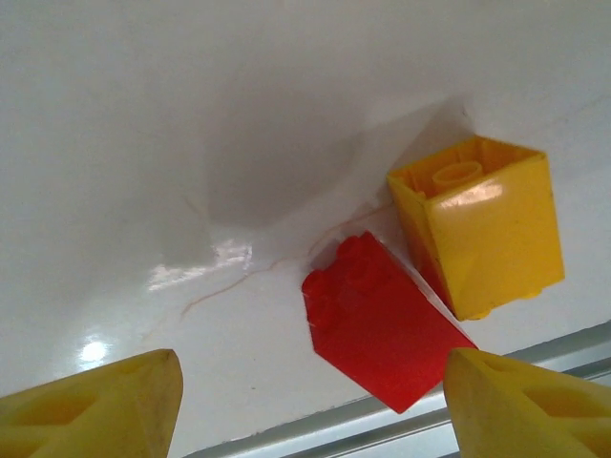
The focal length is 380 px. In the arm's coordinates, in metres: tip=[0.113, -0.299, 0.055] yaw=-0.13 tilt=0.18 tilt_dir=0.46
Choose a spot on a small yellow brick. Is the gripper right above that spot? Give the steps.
Small yellow brick: at (482, 233)
Going straight down, the gripper lands at: (304, 332)
Offset right in the image ~ 0.045 m
Offset up in the image ~ 0.030 m
Image right, in the arm's axes = (cos(yaw), sin(yaw)) = (cos(-0.13), sin(-0.13)) = (0.992, -0.130)
Image up, in the arm's axes = (-sin(yaw), cos(yaw)) = (0.130, 0.992)
Move = offset right * image right + offset up * image up = 0.045 * (0.992, -0.130) + 0.030 * (0.130, 0.992) = (0.049, 0.024) m
Target = tip + move = (0.113, -0.299) + (0.049, 0.024) = (0.162, -0.275) m
Length of the move = sqrt(0.049**2 + 0.024**2) = 0.055 m
Lined up (within 0.02 m)? 0.055 >= 0.02, so no
